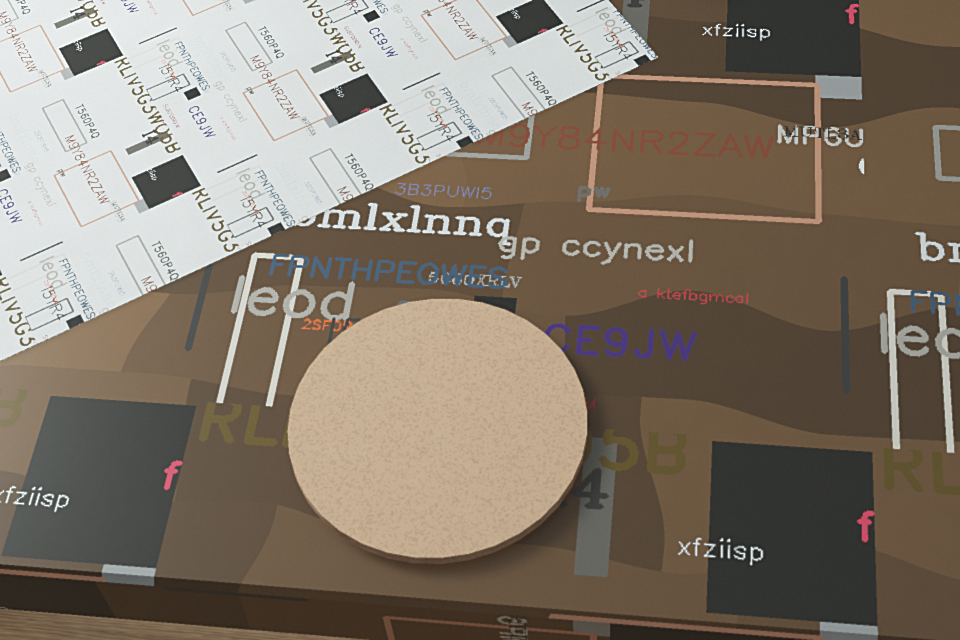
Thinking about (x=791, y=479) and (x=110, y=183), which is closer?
(x=791, y=479)

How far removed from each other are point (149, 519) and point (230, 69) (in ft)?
0.58

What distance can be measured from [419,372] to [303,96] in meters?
0.12

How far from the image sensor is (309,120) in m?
0.54

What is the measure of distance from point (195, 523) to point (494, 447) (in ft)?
0.29

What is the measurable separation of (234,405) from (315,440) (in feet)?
0.10

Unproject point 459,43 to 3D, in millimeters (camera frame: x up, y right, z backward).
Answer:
(97, -7, -556)

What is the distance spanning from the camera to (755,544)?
44.1 cm

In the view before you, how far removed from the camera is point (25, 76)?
1.836 feet

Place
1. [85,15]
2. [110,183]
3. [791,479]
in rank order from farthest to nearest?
1. [85,15]
2. [110,183]
3. [791,479]

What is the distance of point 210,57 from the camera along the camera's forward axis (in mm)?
560

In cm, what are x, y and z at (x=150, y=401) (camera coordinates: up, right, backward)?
(-2.5, -10.0, -48.0)

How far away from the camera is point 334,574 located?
444 millimetres

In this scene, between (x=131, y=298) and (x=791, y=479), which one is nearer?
(x=791, y=479)

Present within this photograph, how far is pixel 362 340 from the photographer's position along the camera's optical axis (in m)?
0.48

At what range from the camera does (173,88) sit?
552 mm

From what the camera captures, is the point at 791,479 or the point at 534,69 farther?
the point at 534,69

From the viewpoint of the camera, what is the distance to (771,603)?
431 mm

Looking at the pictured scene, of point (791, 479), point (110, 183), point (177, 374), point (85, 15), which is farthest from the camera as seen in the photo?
point (85, 15)

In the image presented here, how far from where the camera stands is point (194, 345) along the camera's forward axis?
0.49 metres

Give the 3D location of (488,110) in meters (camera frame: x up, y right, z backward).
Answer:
(0.071, 0.003, -0.538)

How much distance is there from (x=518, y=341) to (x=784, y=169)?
110mm

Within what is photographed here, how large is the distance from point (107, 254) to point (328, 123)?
8.7 cm
